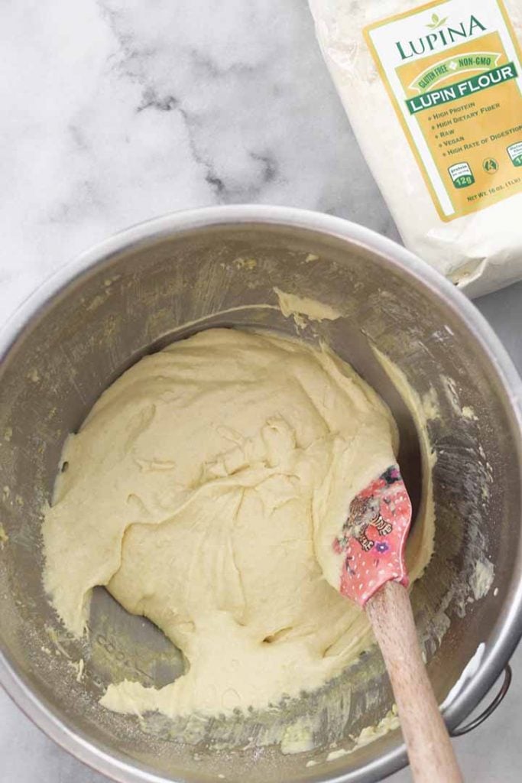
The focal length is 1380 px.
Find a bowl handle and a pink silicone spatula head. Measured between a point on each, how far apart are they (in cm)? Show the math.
Bowl handle: pixel (489, 706), depth ≈ 62.2 cm
Pink silicone spatula head: pixel (376, 538), depth ≈ 63.8 cm
Gap in the image plane ≈ 9.0 cm
Depth gap = 63.8 - 62.2 = 1.6 cm
Distance = √(gap in the image plane² + depth gap²) = √(9.0² + 1.6²) = 9.1 cm
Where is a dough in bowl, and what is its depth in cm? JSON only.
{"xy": [222, 514], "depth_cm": 68.7}
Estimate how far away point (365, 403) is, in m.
0.69
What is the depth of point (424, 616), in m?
0.68
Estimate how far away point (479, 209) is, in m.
0.69
